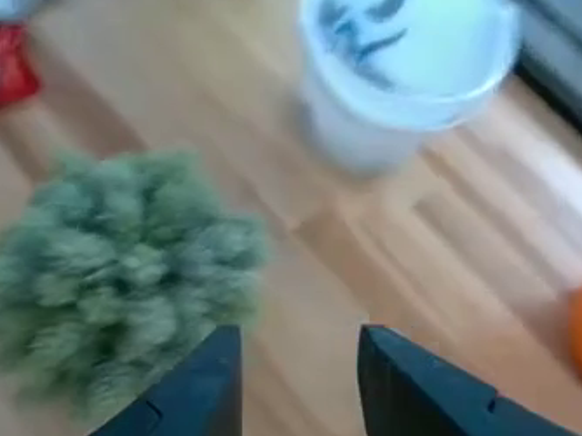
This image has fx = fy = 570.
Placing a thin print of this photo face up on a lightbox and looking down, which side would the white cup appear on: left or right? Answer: Right.
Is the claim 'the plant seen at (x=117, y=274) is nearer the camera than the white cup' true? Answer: Yes.
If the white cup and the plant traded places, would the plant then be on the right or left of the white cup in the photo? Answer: Right.
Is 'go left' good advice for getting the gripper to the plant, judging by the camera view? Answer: Yes.
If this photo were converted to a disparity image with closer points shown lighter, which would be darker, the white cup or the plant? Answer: The white cup.
